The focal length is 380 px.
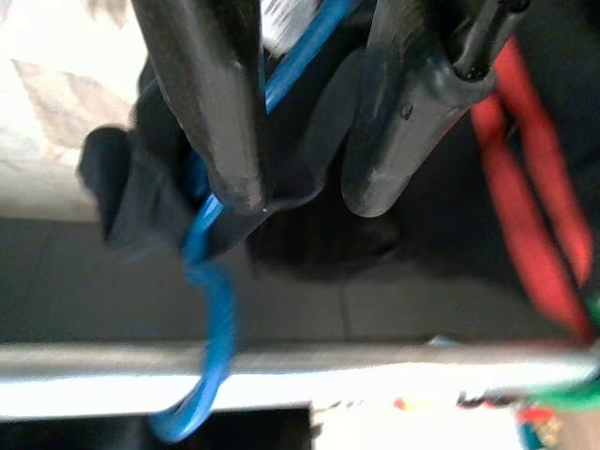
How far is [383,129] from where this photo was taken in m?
0.069

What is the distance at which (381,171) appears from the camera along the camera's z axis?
0.259 ft

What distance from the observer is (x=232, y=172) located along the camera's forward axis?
0.249ft

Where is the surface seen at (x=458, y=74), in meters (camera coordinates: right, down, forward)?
(0.024, -0.022, 0.058)

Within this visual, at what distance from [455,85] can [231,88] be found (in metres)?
0.034

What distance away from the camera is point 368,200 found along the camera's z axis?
92mm

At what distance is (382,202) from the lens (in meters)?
0.093

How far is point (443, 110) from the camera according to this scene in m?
0.062

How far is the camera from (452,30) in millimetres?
55

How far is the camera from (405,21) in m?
0.061

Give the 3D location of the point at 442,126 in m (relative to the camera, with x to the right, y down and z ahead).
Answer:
(0.024, -0.016, 0.066)

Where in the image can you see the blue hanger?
[211, 282]
